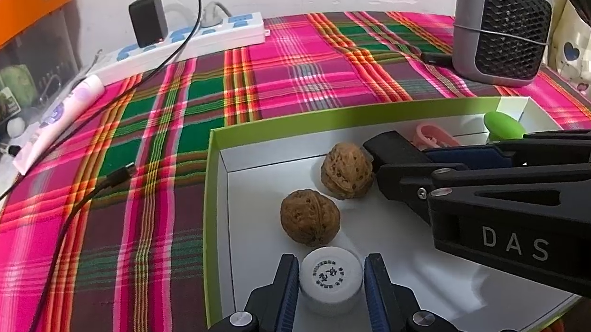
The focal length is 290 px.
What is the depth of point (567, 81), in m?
0.33
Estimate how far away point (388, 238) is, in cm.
14.7
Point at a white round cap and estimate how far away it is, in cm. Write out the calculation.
Pixel: (331, 282)
Edge pixels: (331, 246), (331, 316)
Apparent span = 316 - 246 = 70 px
Real span: about 2.9 cm
Distance from the camera = focal length * real span / apparent span = 290 * 2.9 / 70 = 12.0 cm
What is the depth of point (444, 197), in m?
0.08
